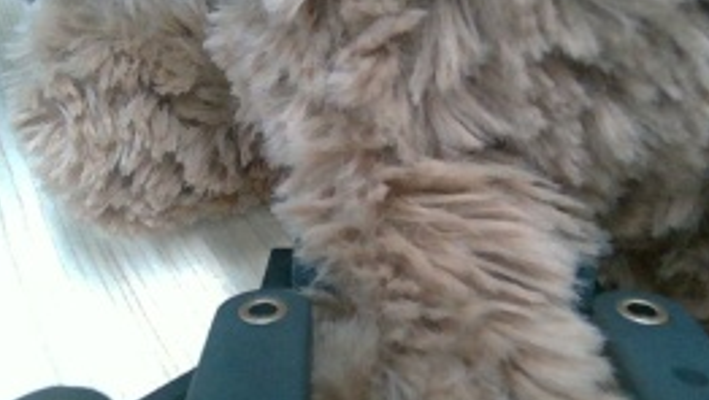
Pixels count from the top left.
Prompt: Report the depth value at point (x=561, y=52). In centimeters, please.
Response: 7.2

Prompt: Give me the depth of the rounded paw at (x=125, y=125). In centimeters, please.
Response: 12.8

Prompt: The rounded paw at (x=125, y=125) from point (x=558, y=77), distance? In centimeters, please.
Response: 9.3

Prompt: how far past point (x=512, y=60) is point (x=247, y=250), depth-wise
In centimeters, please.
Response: 6.5

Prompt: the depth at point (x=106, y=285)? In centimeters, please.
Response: 13.8

